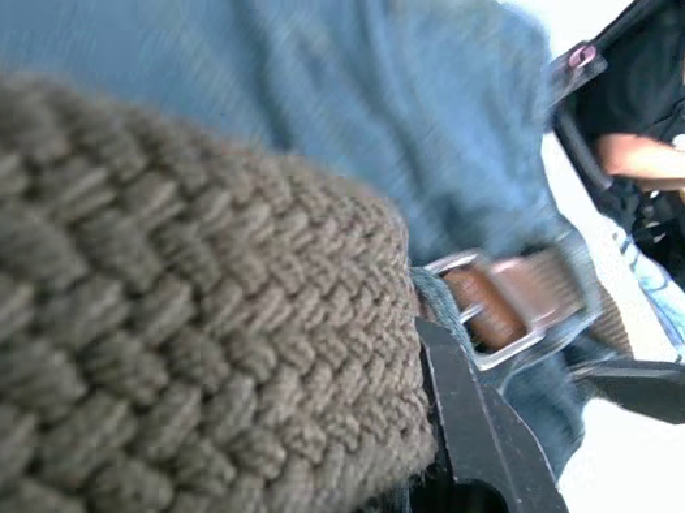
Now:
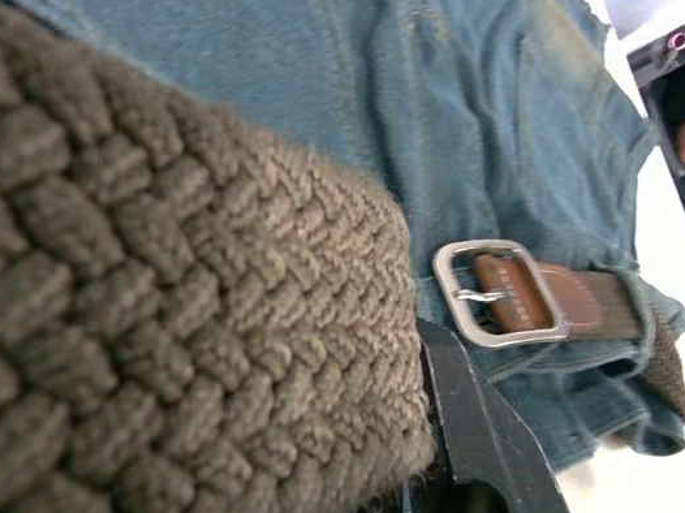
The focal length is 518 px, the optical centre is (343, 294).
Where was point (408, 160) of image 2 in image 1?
hidden
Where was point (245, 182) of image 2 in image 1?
moved
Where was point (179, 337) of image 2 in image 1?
moved
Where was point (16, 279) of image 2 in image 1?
moved
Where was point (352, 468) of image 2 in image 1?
moved
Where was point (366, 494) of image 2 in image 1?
moved
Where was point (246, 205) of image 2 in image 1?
moved
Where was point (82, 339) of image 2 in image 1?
moved
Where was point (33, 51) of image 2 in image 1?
moved
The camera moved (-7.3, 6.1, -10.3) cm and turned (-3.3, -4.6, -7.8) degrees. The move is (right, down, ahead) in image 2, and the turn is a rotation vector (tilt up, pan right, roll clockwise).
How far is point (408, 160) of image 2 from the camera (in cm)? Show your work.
In image 1: hidden, so can't triangulate
Depth ≈ 20.0 cm
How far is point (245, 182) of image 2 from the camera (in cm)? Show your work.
In image 1: it moved, so can't triangulate
Depth ≈ 5.4 cm
